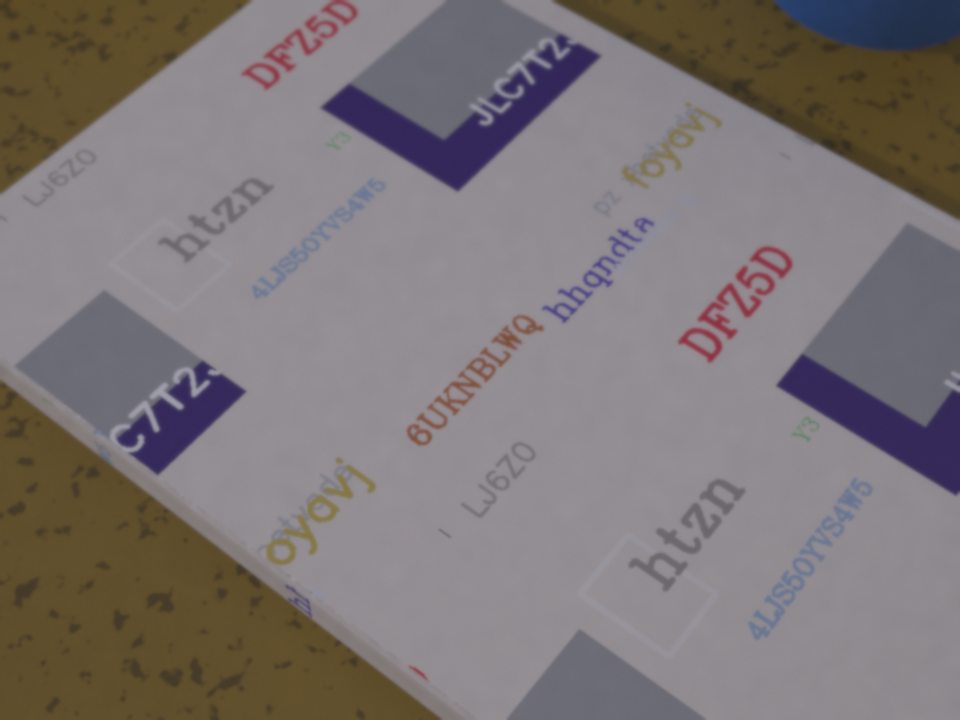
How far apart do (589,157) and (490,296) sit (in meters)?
0.045

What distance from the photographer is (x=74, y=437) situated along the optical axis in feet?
0.972

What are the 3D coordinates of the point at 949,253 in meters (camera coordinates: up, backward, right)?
(0.023, -0.315, 0.101)

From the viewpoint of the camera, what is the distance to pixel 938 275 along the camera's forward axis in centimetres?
31.2

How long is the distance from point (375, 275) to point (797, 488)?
0.097 meters

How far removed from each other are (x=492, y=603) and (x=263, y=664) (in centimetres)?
4.4

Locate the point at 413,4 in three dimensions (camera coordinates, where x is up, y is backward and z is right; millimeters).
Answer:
(86, -356, -16)

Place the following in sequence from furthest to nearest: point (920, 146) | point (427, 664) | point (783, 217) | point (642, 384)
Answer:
1. point (920, 146)
2. point (783, 217)
3. point (642, 384)
4. point (427, 664)

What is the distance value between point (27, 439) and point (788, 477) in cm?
15.2

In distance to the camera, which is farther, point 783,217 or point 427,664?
point 783,217

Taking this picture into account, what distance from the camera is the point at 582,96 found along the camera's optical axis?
0.340m

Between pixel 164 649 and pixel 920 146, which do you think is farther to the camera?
pixel 920 146

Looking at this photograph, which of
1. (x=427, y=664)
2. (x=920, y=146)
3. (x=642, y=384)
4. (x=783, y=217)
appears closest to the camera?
(x=427, y=664)

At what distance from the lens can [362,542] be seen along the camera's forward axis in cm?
27.3

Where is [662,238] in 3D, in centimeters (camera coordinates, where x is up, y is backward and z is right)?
(2.6, -31.6, 3.9)

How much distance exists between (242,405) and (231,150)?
68 mm

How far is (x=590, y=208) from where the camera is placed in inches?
12.62

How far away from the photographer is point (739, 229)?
1.043 ft

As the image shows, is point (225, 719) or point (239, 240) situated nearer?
point (225, 719)

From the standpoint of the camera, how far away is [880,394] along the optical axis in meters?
0.294

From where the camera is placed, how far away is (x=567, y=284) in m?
0.308

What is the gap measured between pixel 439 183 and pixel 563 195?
28mm

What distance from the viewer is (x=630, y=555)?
0.894 ft
